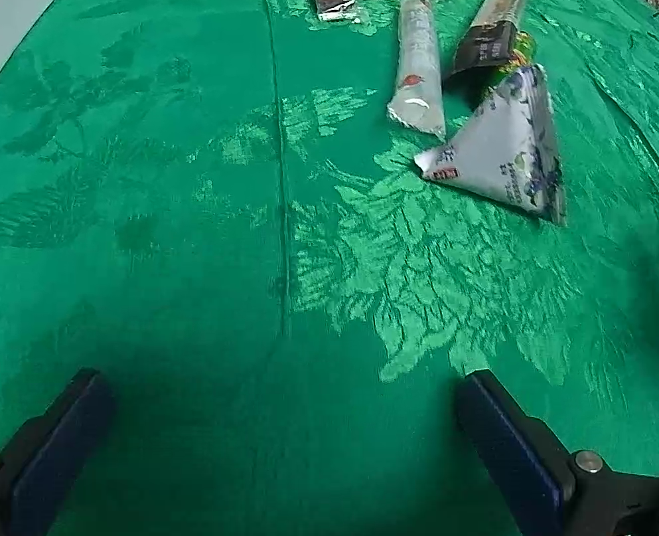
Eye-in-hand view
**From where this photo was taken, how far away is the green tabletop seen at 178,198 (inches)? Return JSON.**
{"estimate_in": 5.6}

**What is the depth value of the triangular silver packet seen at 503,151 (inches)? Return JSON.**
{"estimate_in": 5.4}

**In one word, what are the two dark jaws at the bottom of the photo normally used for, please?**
Gripping

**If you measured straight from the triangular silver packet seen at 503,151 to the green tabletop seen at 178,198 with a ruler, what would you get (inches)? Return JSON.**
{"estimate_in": 4.8}

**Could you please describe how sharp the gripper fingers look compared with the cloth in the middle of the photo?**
Slightly blurrier than the cloth

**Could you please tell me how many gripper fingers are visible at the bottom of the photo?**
There are two gripper fingers visible.

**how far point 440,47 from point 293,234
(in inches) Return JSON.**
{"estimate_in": 6.4}

